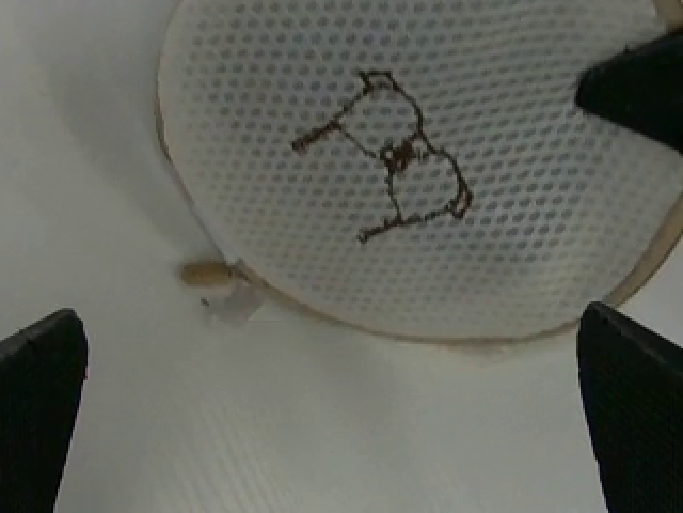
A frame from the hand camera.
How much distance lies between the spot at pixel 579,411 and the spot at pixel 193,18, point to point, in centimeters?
Best guess: 21.8 centimeters.

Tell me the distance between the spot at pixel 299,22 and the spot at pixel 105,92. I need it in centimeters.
Just about 10.5 centimeters.

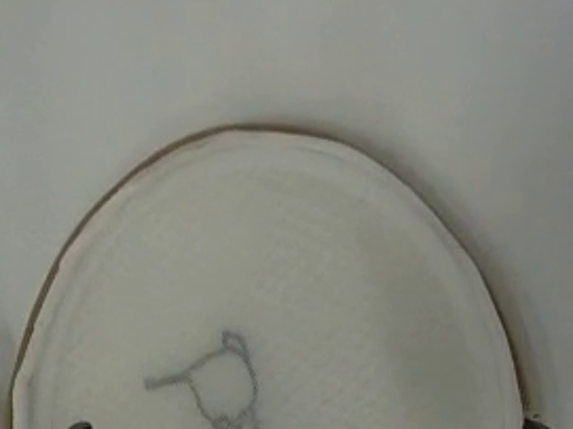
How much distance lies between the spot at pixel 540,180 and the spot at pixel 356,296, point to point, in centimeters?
Best guess: 5.6 centimeters.

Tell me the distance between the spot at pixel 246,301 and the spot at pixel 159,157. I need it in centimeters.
Just about 5.5 centimeters.

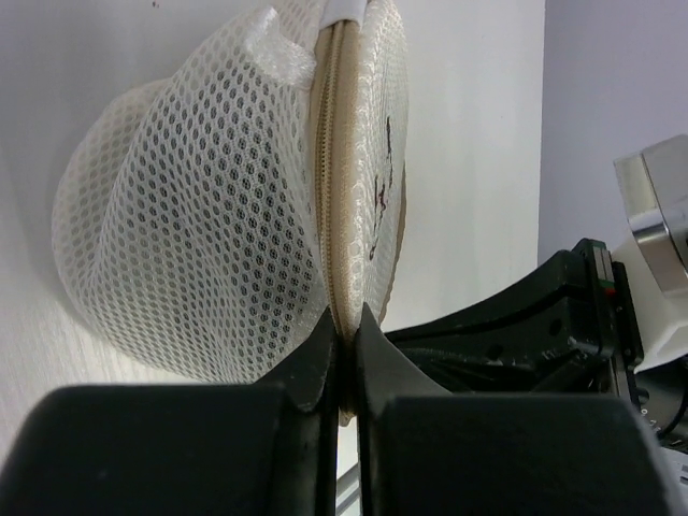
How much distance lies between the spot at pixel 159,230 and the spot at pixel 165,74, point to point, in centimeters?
Best guess: 10.3 centimeters.

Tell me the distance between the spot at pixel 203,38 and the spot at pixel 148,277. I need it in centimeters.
Just about 14.0 centimeters.

